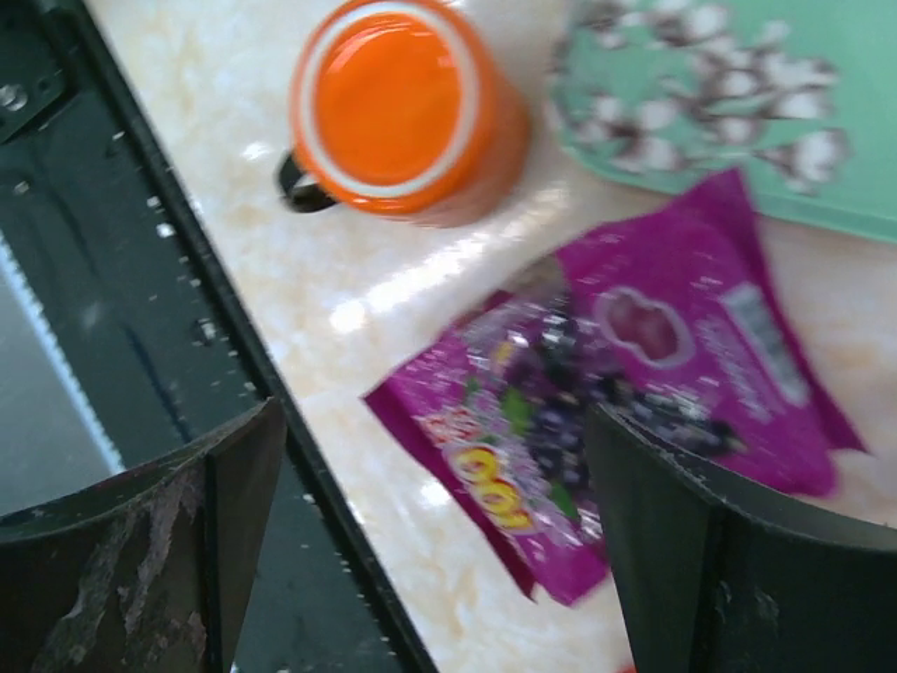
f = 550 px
In a horizontally flipped copy of this image, which side of the white barcode at (746, 302) would the mug at (409, 122) be on, left or right?
[1] right [2] left
1
If a cloth is pulled across the picture starting from the right edge, which gets covered first: the mug at (409, 122) or the white barcode at (746, 302)?
[1] the white barcode [2] the mug
1
To set a cup down right next to the teal tray at (670, 91), which side of the image should it go on, left or right?
[1] left [2] right
2
Reading the image from its top edge downward, does the mug at (409, 122) come after the white barcode at (746, 302)?
[1] yes [2] no
2
